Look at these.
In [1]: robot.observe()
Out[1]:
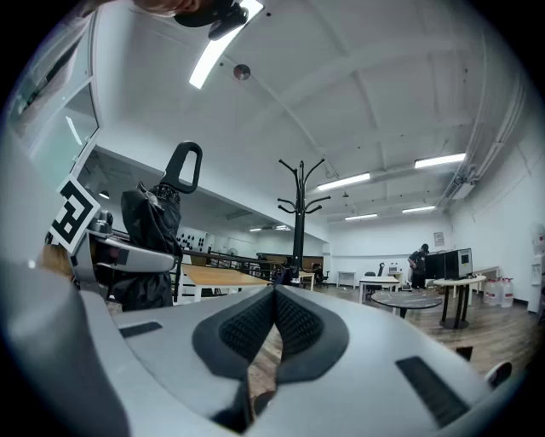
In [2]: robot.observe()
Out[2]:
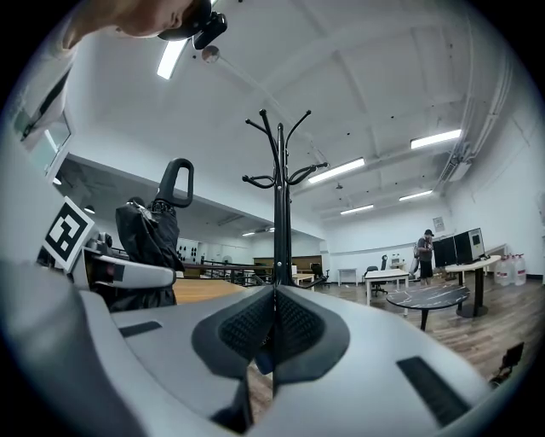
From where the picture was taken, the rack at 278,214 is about 0.41 m away.
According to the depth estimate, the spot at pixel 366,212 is 5.47 m from the camera.
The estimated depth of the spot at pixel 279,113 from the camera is 2.16 m.
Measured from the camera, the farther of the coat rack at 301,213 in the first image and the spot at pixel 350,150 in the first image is the spot at pixel 350,150 in the first image.
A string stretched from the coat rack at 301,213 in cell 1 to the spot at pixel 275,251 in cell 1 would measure 5.26 m.
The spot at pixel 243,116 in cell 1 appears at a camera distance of 2.30 m.
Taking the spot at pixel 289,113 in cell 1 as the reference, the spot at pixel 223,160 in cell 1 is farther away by 0.61 m.
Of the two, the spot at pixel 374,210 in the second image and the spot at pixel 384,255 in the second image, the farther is the spot at pixel 374,210 in the second image.
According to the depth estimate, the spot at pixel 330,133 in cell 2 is 2.50 m from the camera.
